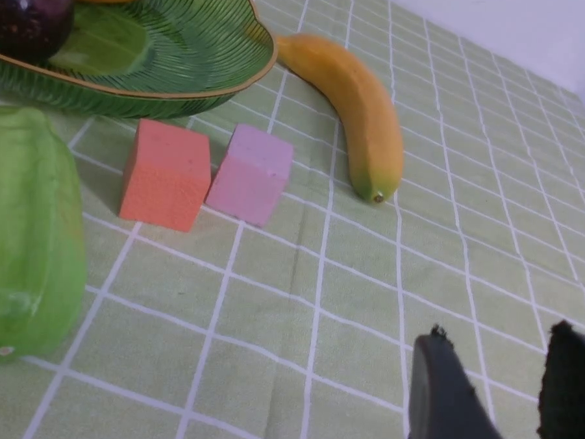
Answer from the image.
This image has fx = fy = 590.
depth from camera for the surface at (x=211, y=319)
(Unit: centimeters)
25.6

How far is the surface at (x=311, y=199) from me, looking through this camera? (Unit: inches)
13.9

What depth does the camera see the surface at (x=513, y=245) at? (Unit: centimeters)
41.5

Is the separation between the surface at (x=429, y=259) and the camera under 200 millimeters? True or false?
false

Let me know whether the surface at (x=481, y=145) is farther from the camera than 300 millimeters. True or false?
true

